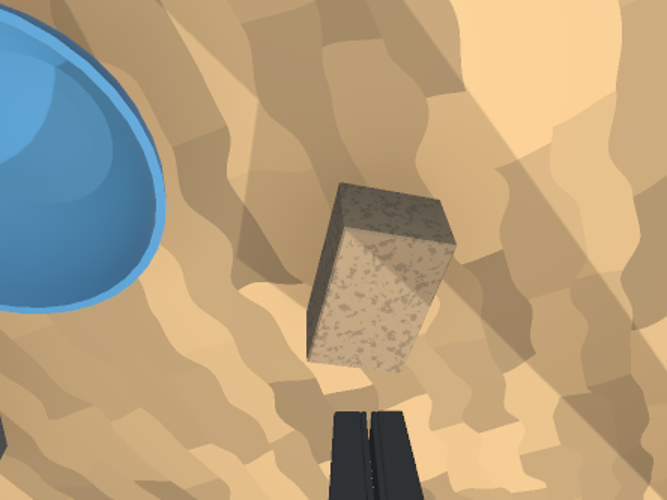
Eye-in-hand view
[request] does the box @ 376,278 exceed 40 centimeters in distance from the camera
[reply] No
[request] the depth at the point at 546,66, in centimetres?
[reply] 19
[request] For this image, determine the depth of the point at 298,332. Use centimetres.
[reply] 26
